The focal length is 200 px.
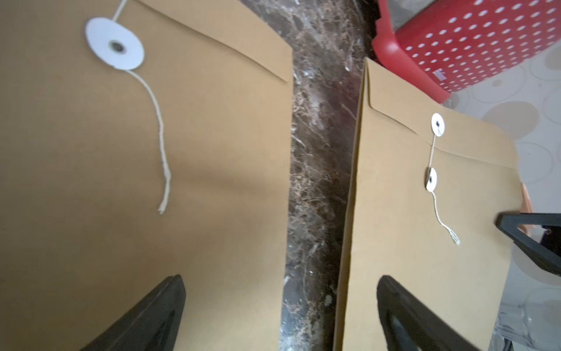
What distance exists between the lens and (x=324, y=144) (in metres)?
0.20

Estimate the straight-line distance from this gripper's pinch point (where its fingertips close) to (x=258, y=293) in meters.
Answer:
0.04

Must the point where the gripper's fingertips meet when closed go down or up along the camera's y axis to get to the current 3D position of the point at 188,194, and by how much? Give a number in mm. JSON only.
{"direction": "up", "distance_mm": 40}

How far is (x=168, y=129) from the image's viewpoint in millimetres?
115

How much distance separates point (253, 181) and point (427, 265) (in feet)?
0.63

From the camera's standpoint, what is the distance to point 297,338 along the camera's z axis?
5.58 inches

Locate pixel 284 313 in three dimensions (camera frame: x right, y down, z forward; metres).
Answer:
(0.005, 0.092, 0.139)

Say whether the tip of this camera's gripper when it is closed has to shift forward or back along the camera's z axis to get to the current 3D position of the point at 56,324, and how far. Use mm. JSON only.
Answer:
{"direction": "back", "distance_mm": 17}

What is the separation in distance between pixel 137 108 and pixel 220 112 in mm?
48

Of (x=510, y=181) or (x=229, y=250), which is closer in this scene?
(x=229, y=250)

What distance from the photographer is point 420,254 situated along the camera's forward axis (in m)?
0.19

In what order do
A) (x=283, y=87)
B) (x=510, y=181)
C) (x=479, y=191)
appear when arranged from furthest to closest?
(x=510, y=181), (x=479, y=191), (x=283, y=87)

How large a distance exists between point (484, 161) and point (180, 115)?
13.22 inches

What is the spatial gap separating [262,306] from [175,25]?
182 millimetres

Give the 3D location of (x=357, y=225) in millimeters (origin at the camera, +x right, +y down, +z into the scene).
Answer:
(63, 37, 155)

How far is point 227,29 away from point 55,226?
0.15 metres

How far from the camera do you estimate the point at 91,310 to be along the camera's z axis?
85 millimetres

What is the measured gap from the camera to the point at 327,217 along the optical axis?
0.600 ft

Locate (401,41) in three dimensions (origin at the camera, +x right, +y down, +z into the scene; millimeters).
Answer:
(170, -172, 269)

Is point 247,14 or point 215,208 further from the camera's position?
point 247,14

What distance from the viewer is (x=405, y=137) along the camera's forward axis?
0.630 ft

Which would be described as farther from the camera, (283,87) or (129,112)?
(283,87)

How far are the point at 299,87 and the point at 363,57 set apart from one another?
6.36 inches

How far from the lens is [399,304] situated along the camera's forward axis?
78mm

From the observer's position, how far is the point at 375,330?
16.0cm

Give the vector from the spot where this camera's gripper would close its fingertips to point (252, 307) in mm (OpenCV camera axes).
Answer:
(-16, 29, 30)

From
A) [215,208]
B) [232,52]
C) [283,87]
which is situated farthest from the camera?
[283,87]
